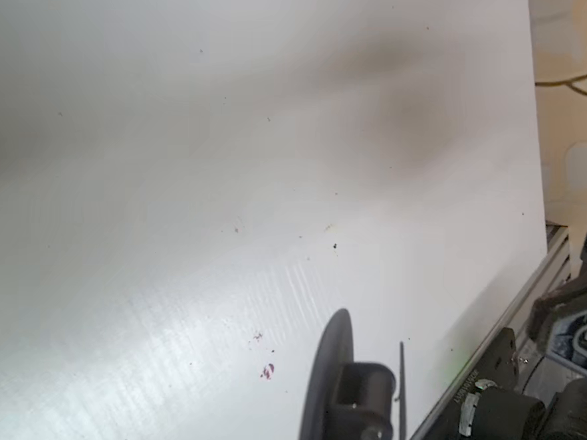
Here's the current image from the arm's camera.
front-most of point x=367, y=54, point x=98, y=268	point x=98, y=268
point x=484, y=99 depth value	0.387m
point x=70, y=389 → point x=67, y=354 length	0.013m
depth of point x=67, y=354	0.191m
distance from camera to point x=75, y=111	0.192m
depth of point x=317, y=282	0.270m
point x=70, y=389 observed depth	0.192m
